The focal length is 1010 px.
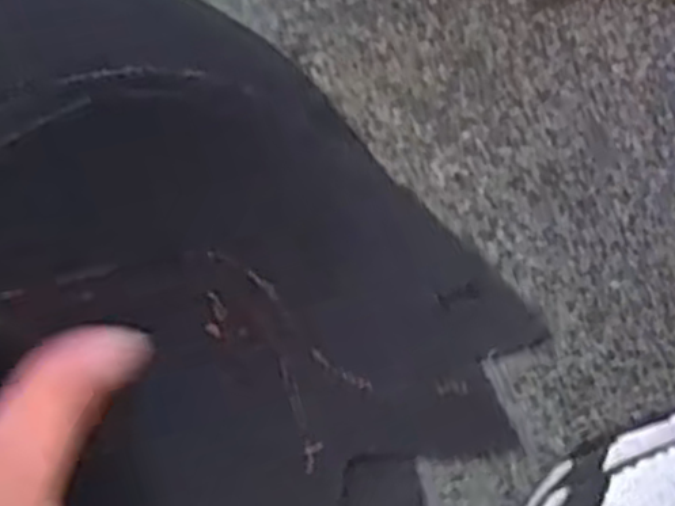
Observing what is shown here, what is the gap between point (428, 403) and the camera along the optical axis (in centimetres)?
30.8

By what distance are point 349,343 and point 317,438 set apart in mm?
30

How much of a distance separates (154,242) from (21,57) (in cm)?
7.2

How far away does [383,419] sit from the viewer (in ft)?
1.013

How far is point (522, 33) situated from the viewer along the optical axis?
1.148 feet

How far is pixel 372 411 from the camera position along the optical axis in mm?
310

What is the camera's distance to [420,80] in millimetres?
352

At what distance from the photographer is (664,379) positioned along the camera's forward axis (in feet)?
0.974

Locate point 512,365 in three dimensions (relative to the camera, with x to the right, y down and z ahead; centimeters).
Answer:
(5.4, 3.5, 30.8)

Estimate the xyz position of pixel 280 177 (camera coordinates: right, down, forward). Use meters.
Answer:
(-0.015, -0.023, 0.325)

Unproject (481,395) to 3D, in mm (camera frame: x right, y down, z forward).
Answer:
(44, 44, 306)

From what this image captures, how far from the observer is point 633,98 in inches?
13.10

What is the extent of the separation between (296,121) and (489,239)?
0.070 m

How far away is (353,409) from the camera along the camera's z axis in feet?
1.021

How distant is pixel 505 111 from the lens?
34.1cm

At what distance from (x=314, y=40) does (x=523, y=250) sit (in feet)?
0.352

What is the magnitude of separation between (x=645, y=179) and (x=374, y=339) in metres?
0.102
